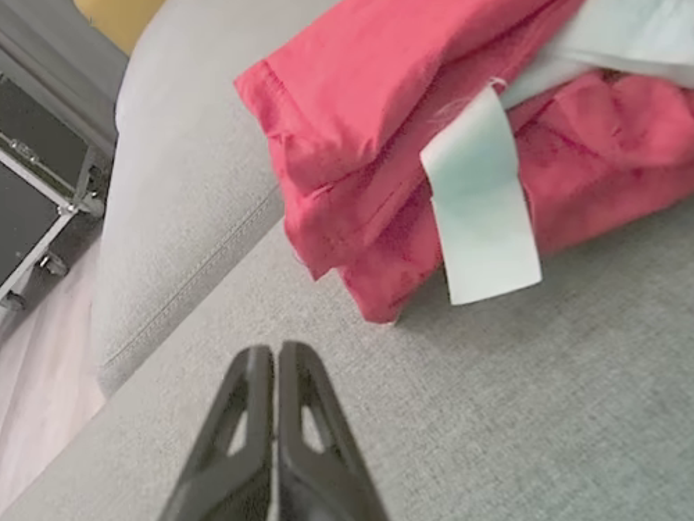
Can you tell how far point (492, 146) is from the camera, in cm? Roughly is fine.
Roughly 20 cm

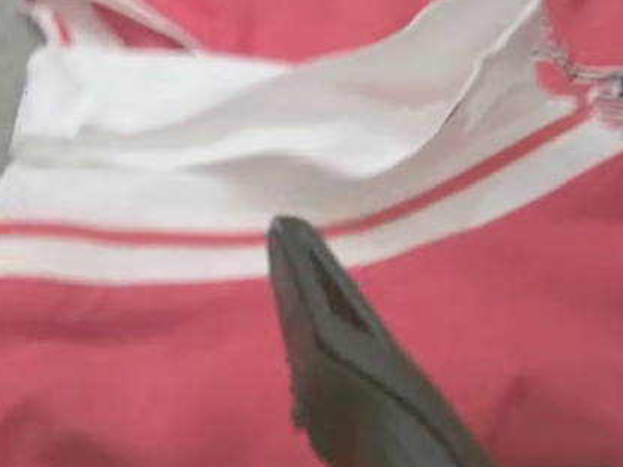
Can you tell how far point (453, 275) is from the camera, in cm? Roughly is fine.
Roughly 17 cm

